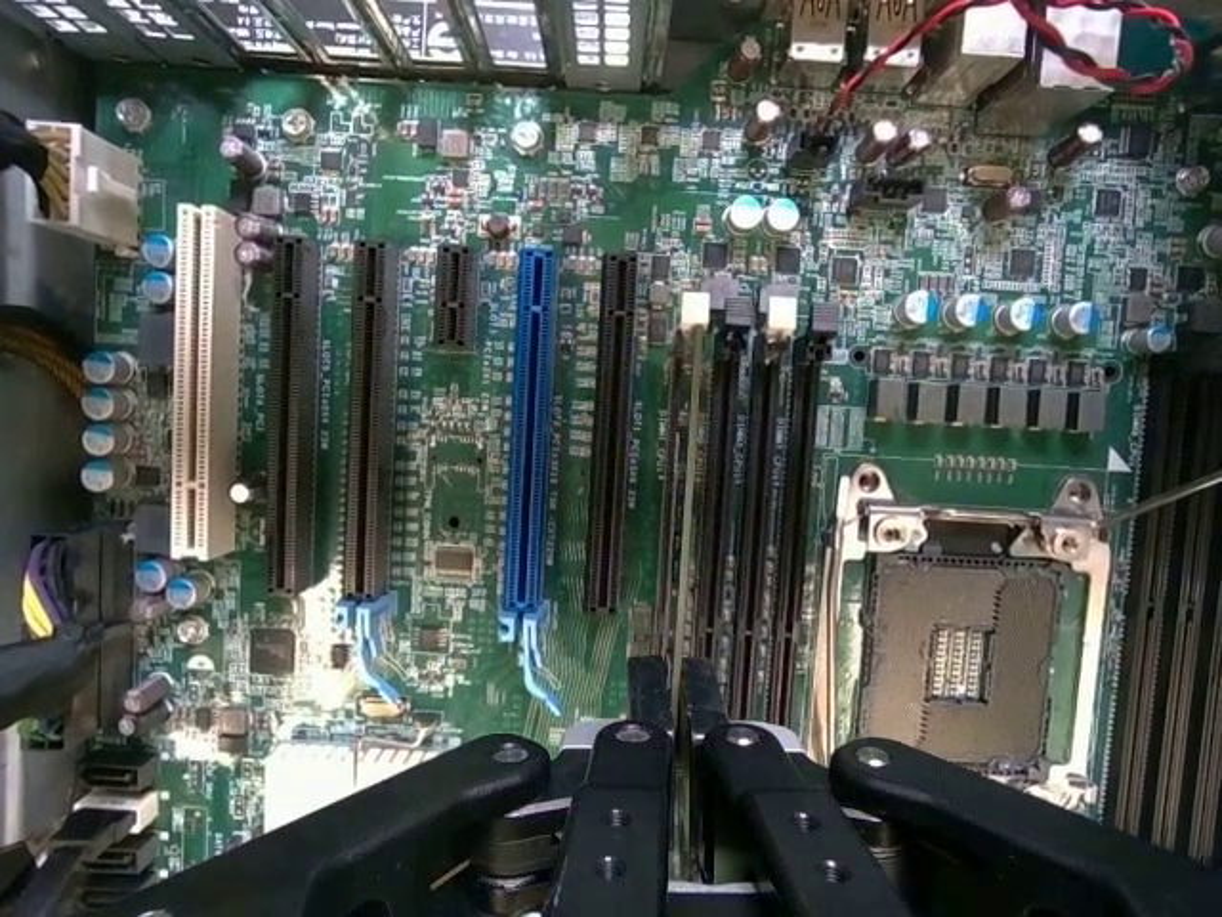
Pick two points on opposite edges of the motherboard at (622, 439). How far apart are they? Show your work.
Real span ≈ 26.6 cm
Opposite edges: (106, 472), (1142, 407)
Span in pixels = sqrt((1142 - 106)^2 + (472 - 407)^2) = 1038 px
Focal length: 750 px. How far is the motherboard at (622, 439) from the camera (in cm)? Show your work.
Depth = focal length * real span / span in pixels = 750 * 26.6 / 1038 = 19.2 cm
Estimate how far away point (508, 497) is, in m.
0.189
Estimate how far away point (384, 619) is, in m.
0.195
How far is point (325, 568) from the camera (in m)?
0.196
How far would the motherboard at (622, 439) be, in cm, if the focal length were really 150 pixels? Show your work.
Depth = focal length * real span / span in pixels = 150 * 26.6 / 1038 = 3.8 cm
